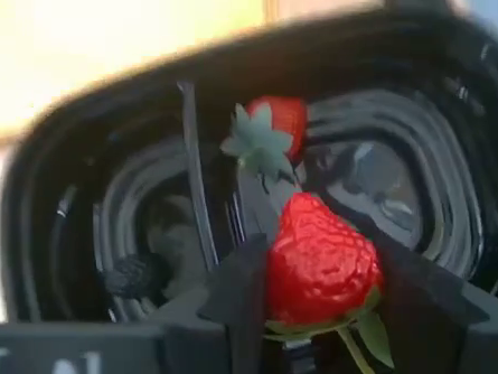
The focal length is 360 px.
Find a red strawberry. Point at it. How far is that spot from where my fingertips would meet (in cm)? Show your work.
Where the fingertips would meet: at (318, 261), depth ≈ 10.9 cm
Red strawberry: at (322, 261), depth ≈ 9.1 cm
Forward = object depth - fingertip depth = 9.1 - 10.9 = -1.8 cm
Right of the fingertips ≈ -0.1 cm
Down from the fingertips ≈ -0.3 cm
Straight-line distance = √(forward² + right² + down²) = √((-1.8)² + (-0.1)² + (-0.3)²) = 1.8 cm
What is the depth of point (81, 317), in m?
0.161
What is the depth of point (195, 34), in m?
0.185
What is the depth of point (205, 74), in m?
0.153
